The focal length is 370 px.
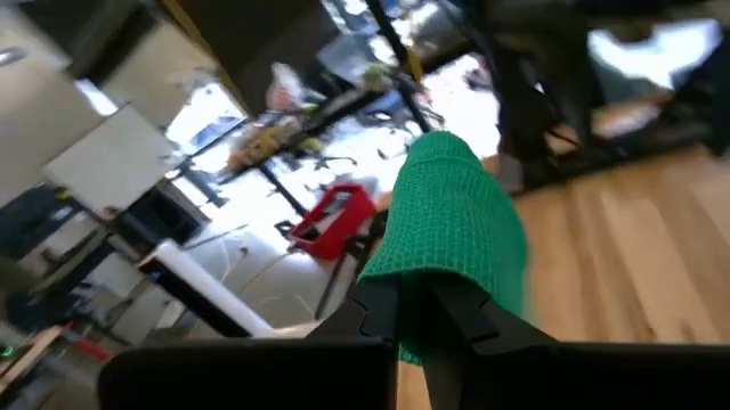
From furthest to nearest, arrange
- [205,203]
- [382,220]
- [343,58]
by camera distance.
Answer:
[205,203]
[343,58]
[382,220]

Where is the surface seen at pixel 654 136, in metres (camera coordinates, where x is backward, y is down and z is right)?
(-0.555, -0.111, 0.436)

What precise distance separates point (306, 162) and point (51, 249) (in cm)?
221.6

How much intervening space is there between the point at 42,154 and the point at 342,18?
3272 mm

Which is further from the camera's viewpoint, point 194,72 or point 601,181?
point 194,72

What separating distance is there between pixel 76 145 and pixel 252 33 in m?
2.241

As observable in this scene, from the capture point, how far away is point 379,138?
352.9 cm

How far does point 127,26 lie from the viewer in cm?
347.3

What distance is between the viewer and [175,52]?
3.537 meters

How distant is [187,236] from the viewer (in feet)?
15.562

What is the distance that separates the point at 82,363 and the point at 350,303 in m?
3.834

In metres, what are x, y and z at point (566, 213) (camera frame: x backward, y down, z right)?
(-0.575, 0.007, 0.311)

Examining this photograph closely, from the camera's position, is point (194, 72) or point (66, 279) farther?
point (194, 72)

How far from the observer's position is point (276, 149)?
2.468 m

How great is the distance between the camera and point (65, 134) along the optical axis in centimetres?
377.6

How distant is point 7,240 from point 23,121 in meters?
1.674

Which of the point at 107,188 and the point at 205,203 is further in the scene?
the point at 205,203

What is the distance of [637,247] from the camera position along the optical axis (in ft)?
1.523

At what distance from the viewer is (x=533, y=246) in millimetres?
565

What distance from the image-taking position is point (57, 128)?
3.743 m

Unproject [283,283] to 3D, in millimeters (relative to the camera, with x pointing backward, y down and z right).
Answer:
(-2866, 577, -659)

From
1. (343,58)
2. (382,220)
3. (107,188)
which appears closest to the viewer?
(382,220)

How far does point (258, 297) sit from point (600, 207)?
2.770 meters
